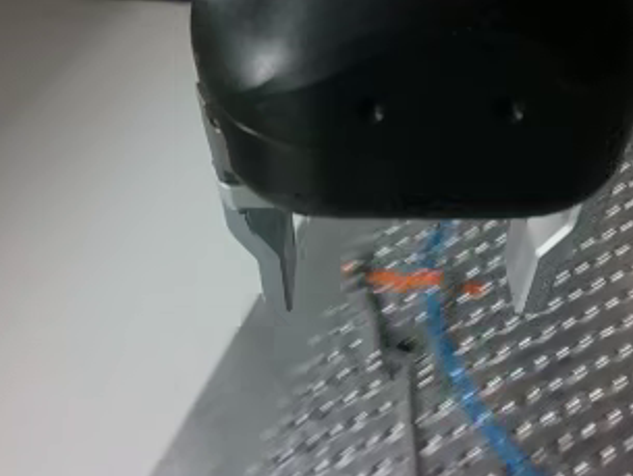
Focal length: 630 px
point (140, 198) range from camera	50.7 cm
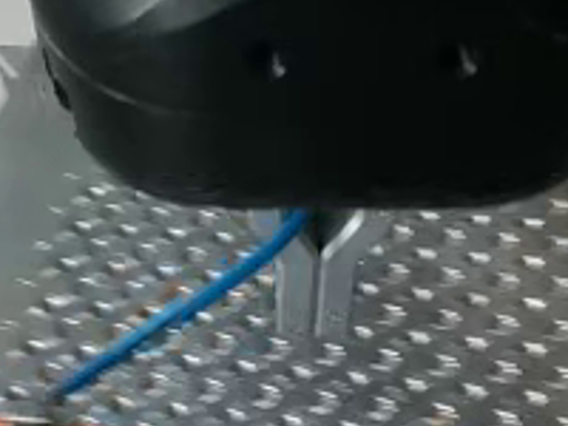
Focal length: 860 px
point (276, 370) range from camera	30.8 cm
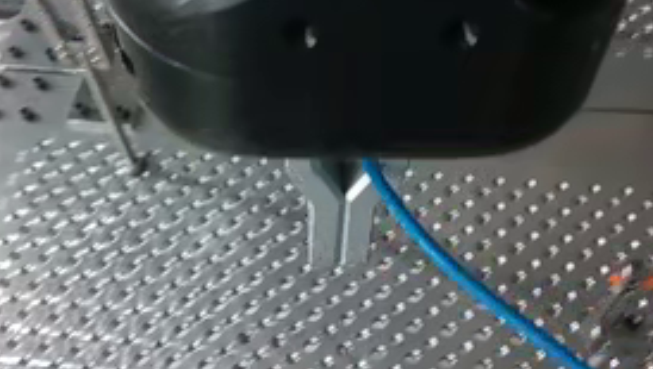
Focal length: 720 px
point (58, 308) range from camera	44.6 cm
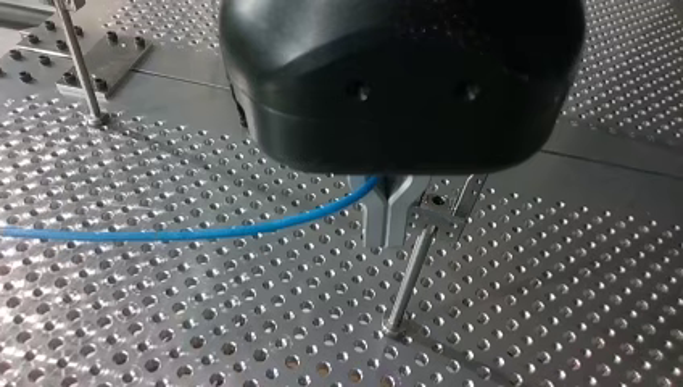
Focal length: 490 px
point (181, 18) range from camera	56.6 cm
